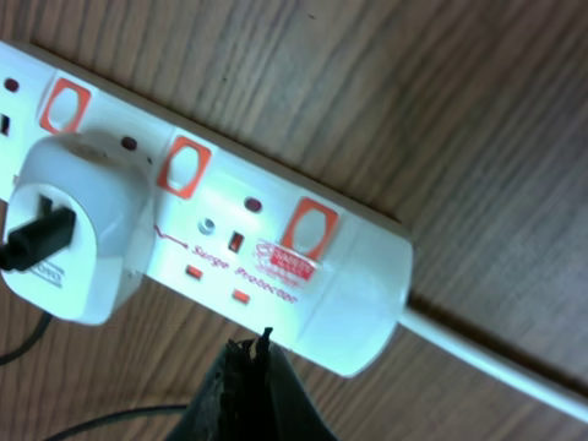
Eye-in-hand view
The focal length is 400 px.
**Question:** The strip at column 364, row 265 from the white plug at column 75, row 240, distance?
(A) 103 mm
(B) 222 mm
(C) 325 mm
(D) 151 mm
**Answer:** (A)

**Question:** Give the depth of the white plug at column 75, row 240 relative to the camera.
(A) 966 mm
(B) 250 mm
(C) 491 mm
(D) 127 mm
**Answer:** (D)

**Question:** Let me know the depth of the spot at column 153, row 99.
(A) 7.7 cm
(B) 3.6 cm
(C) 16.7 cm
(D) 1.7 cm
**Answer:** (C)

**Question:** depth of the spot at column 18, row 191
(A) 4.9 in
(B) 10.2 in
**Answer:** (A)

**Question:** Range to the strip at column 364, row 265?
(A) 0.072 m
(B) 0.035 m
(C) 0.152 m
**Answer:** (C)

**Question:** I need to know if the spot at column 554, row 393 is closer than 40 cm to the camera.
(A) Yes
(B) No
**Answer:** (A)

